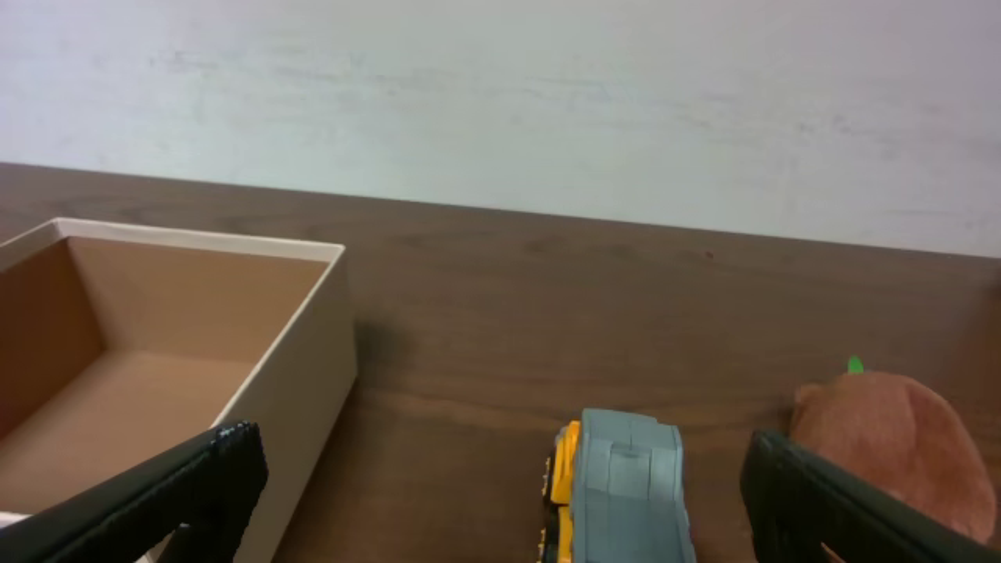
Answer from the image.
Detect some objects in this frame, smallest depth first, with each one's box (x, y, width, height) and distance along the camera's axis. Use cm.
gray yellow toy truck: [538, 410, 158, 153]; 21.1 cm
brown plush toy: [790, 372, 206, 171]; 22.7 cm
white cardboard box: [0, 219, 357, 344]; 35.2 cm

